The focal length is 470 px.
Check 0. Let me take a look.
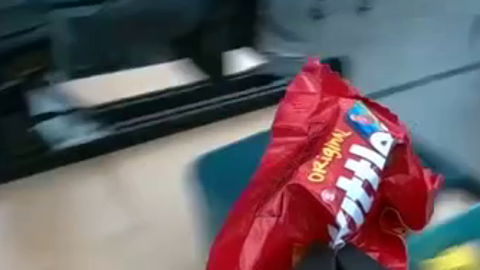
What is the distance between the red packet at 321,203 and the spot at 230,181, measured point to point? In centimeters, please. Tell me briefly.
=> Looks like 30.6 cm.
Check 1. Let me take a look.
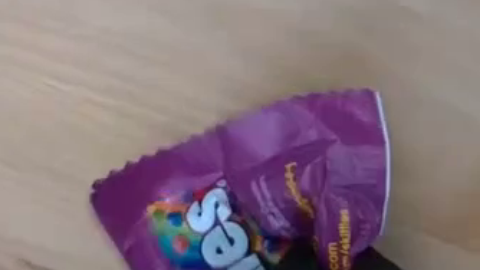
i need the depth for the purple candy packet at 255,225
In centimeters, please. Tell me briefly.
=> 10.6 cm.
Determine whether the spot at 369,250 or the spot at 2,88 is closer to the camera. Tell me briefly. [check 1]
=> The spot at 369,250.
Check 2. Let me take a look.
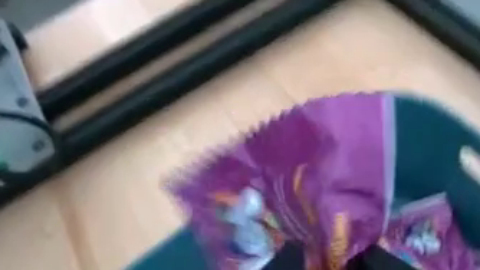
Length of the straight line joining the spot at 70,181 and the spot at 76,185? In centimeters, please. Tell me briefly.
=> Roughly 0.7 cm.
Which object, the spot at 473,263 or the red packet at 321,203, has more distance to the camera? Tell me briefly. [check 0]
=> The spot at 473,263, I'd say.
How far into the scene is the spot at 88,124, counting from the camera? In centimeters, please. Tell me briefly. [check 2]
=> Roughly 37.1 cm from the viewpoint.
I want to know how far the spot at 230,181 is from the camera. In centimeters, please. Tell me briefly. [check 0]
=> The depth is 40.6 cm.
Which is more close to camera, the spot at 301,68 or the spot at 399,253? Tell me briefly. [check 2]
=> The closer one is the spot at 399,253.
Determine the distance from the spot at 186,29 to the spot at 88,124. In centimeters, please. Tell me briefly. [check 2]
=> Looks like 11.3 cm.
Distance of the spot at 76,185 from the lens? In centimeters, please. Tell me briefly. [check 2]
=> Approximately 36.1 cm.
